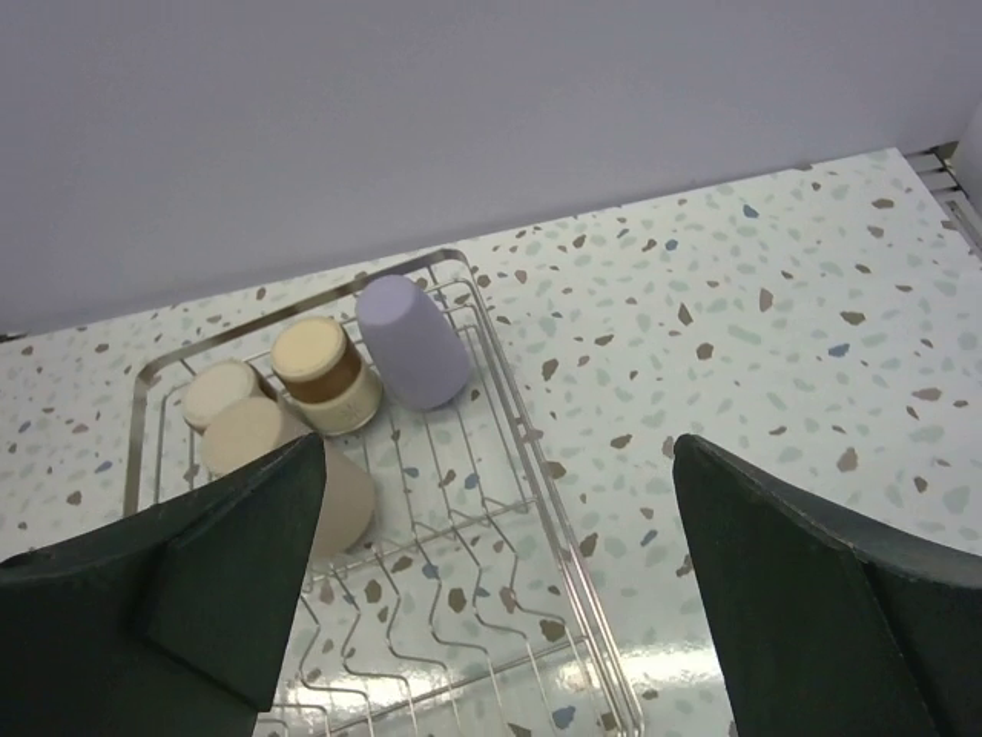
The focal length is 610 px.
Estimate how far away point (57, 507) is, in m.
0.602
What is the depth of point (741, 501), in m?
0.107
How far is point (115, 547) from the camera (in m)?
0.078
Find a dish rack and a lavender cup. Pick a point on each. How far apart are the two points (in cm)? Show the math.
Dish rack: pixel (458, 622), depth ≈ 45.8 cm
Lavender cup: pixel (421, 356), depth ≈ 49.0 cm
Gap in the image plane ≈ 20.6 cm
Depth gap = 49.0 − 45.8 = 3.2 cm
Straight-line distance = √(gap in the image plane² + depth gap²) = √(20.6² + 3.2²) = 20.8 cm
